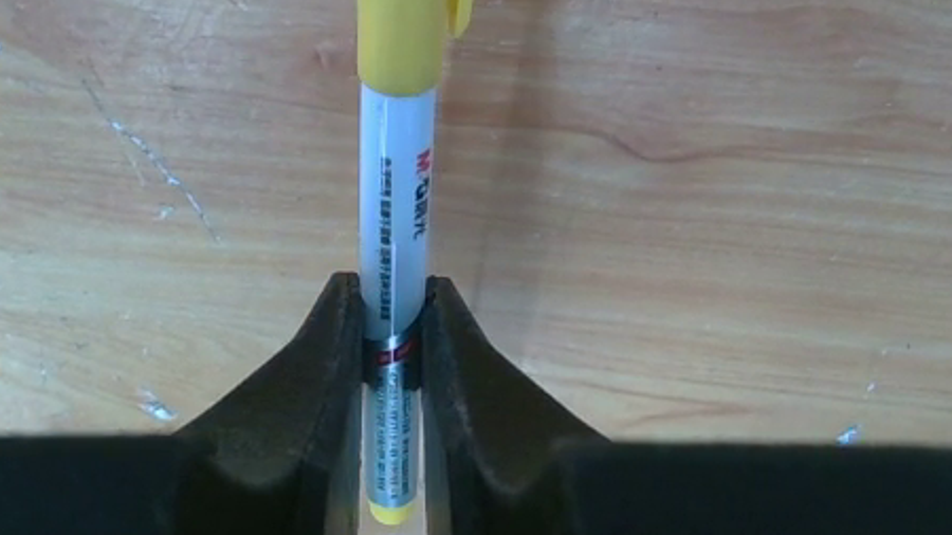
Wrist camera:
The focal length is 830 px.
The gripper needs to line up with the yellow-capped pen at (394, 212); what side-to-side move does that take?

About 0.005 m to the right.

